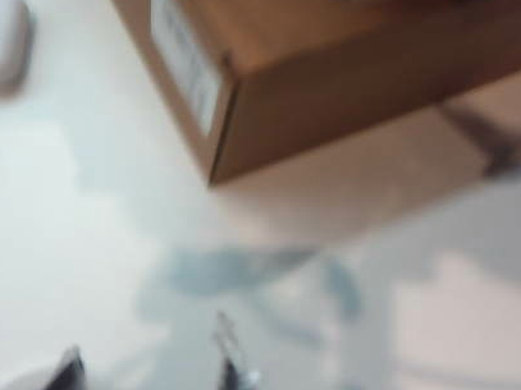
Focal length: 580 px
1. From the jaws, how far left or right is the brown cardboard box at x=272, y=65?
I'd say 2.9cm right.
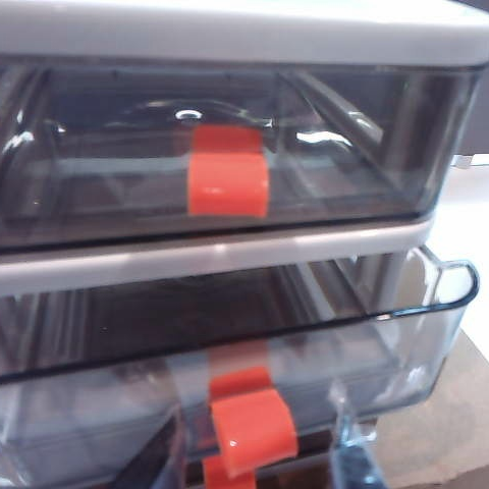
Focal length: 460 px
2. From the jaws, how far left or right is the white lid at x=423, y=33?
I'd say 3.7cm right.
